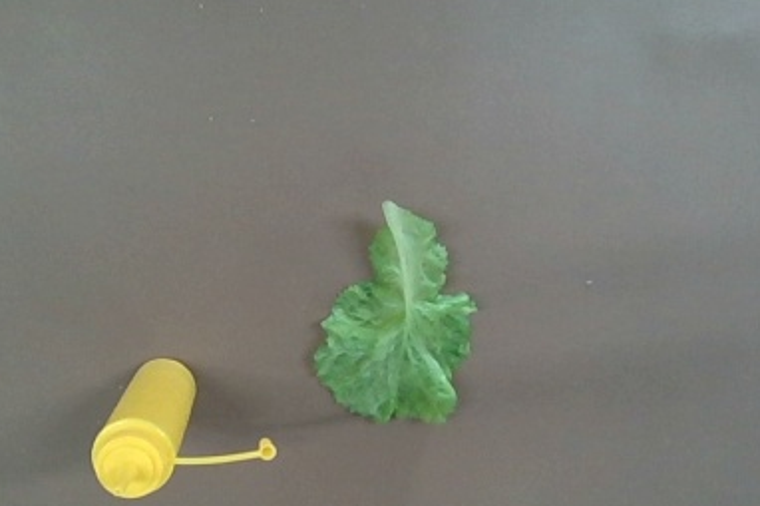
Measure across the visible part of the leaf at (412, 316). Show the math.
Actual span ≈ 13.7 cm
Edges: (363, 415), (445, 251)
Span in pixels = √((445 - 363)² + (415 - 251)²) = 183 px
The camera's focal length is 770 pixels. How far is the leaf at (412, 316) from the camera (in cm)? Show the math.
Distance from the camera = focal length × actual span / span in pixels = 770 × 13.7 / 183 = 57.6 cm
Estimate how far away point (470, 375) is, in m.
0.596
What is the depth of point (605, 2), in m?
0.536
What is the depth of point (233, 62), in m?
0.527
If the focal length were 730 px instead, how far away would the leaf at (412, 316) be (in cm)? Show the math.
Distance from the camera = focal length × actual span / span in pixels = 730 × 13.7 / 183 = 54.7 cm
